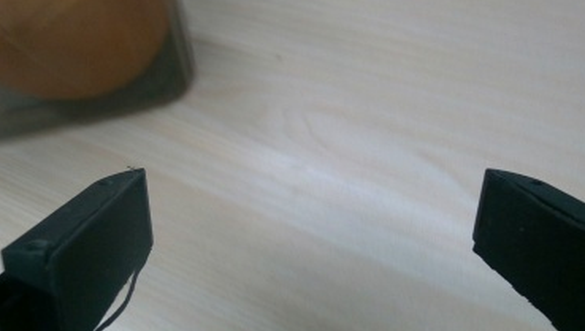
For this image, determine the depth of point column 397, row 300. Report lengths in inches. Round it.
~6 in
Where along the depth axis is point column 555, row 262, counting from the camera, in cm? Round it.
~7 cm
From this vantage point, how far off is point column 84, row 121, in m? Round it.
~0.21 m
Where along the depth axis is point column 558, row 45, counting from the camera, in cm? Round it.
~25 cm
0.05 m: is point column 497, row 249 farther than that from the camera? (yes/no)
yes
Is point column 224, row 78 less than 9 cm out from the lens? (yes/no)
no
